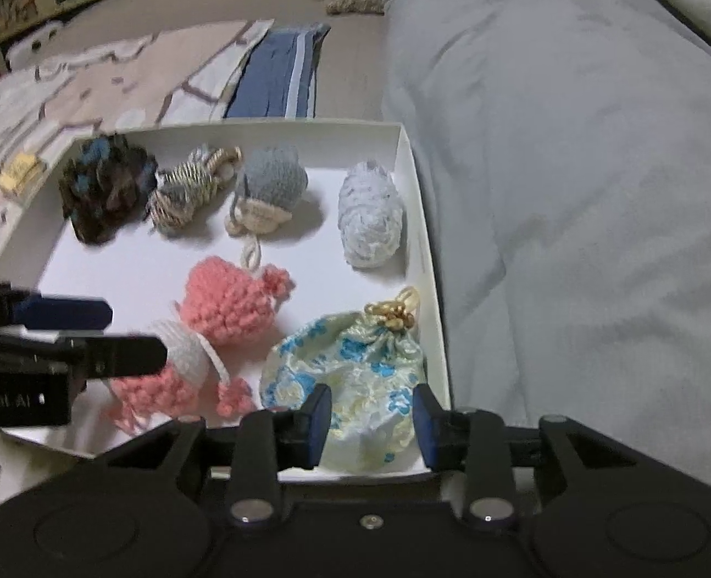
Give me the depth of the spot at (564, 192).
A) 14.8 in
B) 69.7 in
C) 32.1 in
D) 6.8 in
D
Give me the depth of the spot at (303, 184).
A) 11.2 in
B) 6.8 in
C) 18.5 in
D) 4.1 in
A
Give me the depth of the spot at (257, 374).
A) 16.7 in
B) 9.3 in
B
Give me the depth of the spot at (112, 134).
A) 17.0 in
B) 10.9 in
B
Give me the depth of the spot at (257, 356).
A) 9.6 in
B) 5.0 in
A
